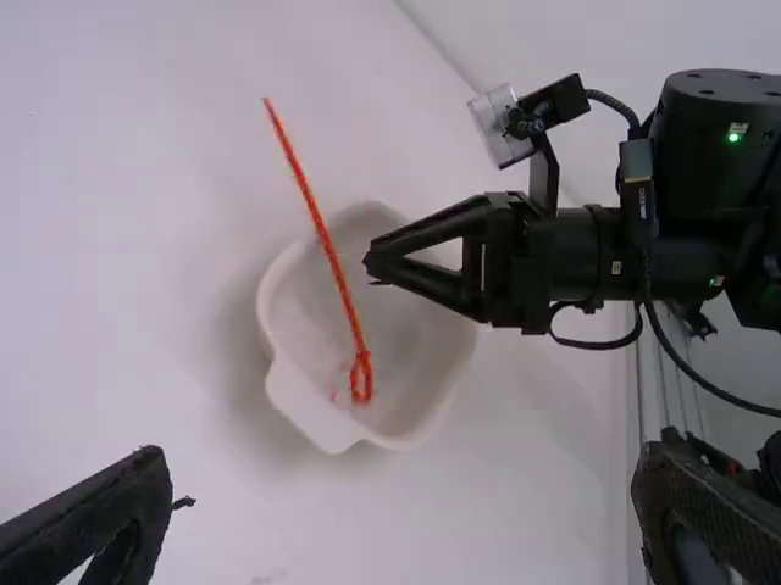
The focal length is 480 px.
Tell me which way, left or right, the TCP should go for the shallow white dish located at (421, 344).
right

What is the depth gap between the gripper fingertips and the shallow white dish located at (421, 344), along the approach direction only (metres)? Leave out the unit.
0.259

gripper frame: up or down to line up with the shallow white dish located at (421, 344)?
down

